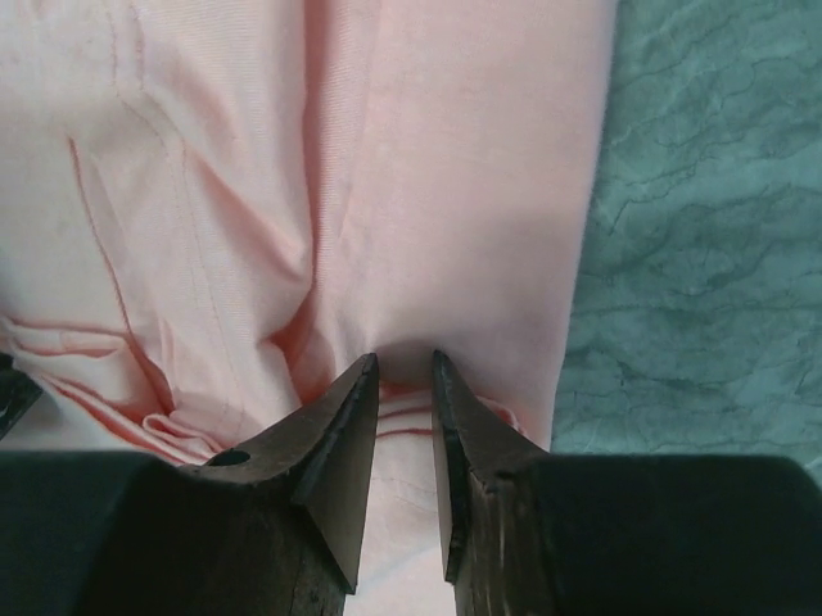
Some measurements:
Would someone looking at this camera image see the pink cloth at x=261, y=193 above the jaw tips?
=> Yes.
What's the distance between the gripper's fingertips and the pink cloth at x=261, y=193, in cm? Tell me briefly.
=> Straight-line range from the fingertips to the pink cloth at x=261, y=193: 6.3 cm.
